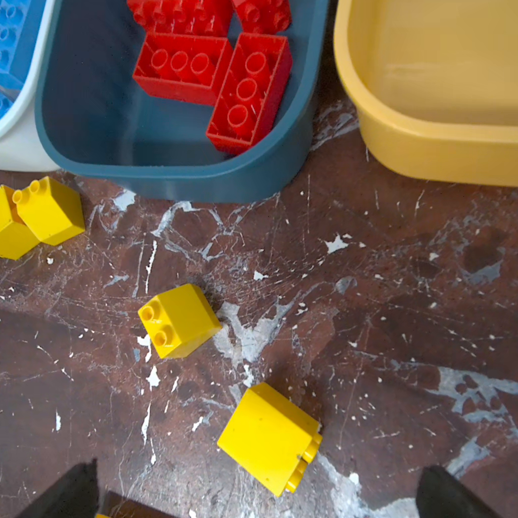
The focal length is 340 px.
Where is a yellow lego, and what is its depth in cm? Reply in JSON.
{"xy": [180, 319], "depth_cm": 19.6}
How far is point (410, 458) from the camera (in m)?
0.17
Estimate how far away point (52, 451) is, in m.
0.24
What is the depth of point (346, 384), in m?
0.19
